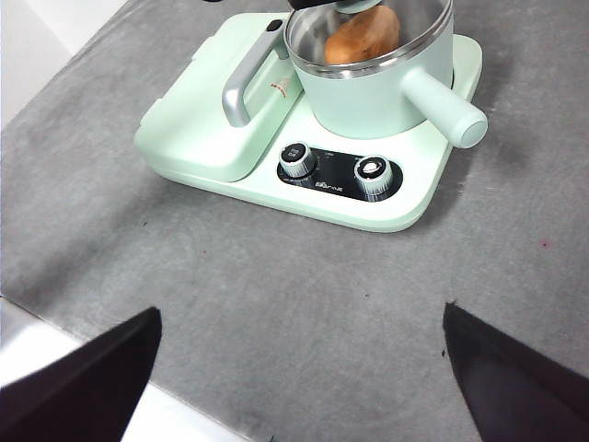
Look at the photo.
<question>Given the gripper's current pointing direction, how far ahead of the fingertips is the orange-brown potato seen at x=361, y=38?
A. 16.3 cm B. 31.6 cm</question>
<answer>B</answer>
<question>What lateral offset separates the orange-brown potato seen at x=361, y=38 from the gripper's fingertips?
A. right by 5.5 cm B. left by 5.5 cm</question>
<answer>A</answer>
<question>Estimate how far from the lens the steamer seen at x=368, y=87 is.
A. 21.0 cm B. 36.7 cm</question>
<answer>B</answer>
<question>What's the planar correction from the current tool axis to the steamer seen at x=368, y=87?
A. left by 5.8 cm; down by 4.8 cm B. left by 5.8 cm; up by 4.8 cm C. right by 5.8 cm; up by 4.8 cm D. right by 5.8 cm; down by 4.8 cm</question>
<answer>C</answer>
